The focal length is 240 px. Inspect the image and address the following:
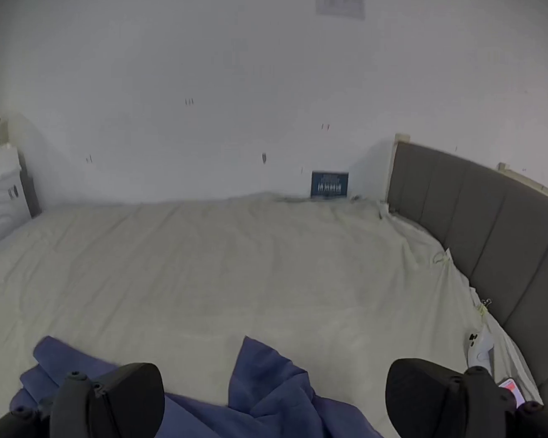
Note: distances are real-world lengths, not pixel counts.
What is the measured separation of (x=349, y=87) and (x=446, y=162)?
0.572m

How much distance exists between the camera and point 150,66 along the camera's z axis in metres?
0.886

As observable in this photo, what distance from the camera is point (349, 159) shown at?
42.01 inches

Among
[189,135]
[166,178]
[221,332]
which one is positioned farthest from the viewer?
[166,178]

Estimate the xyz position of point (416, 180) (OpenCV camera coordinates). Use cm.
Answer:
(51.0, -15.3, 75.3)

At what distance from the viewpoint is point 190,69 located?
2.979ft

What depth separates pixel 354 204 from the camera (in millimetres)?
972

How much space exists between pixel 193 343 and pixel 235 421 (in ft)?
0.528

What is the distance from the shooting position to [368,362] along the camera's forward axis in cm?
31.2

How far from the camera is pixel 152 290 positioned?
469mm

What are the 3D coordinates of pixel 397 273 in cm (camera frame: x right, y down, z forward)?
(29.5, 12.3, 50.5)

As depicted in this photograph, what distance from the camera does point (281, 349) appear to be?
34.7cm

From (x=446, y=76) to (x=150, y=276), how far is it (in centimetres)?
150.9

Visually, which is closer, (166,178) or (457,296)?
(457,296)

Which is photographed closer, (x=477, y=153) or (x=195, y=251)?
(x=195, y=251)

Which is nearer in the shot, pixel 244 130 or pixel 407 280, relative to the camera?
pixel 407 280

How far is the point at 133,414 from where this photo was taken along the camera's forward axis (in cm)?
5.3

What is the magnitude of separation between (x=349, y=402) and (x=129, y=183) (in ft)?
4.278

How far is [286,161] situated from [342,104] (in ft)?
1.209

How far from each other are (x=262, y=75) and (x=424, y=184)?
0.784 meters

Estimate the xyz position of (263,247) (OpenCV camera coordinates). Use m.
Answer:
(-0.029, 0.077, 0.639)

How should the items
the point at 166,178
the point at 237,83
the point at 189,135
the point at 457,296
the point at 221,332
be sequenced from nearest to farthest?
the point at 221,332 → the point at 457,296 → the point at 237,83 → the point at 189,135 → the point at 166,178

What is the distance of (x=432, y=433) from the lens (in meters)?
0.043
